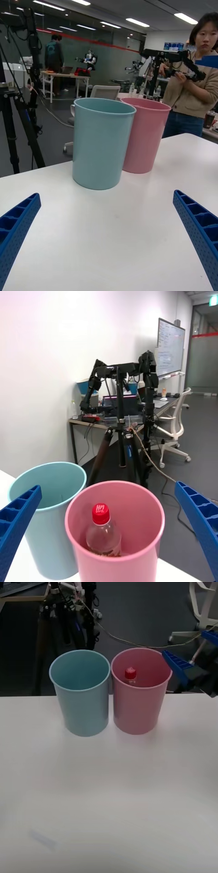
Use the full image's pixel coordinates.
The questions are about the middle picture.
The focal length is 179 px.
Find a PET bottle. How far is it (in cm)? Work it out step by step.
Position in the image: (103, 531)
Opposite edges: (87, 529), (118, 529)
Size in the image = 118 - 87 = 31 px
True size ≈ 6.0 cm
Depth = focal length * true size / size in the image = 179 * 6.0 / 31 = 34.6 cm
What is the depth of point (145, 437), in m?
0.84
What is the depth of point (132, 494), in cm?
36.4
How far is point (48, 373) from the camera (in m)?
1.64
